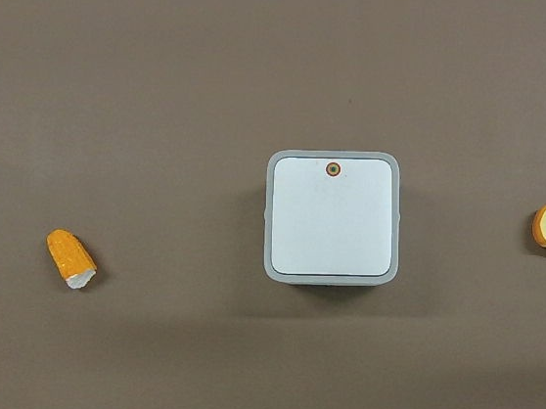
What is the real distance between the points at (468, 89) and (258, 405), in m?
0.499
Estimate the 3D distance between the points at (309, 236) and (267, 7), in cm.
36.5
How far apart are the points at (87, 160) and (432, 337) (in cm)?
50.9
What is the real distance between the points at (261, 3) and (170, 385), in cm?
52.6
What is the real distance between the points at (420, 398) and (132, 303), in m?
0.388
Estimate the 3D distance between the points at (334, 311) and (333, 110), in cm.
26.9
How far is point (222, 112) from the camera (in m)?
0.899
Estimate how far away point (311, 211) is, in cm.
75.7
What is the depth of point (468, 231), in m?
0.884
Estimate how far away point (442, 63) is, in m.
0.917
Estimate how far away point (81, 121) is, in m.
0.894
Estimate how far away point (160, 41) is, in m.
0.916
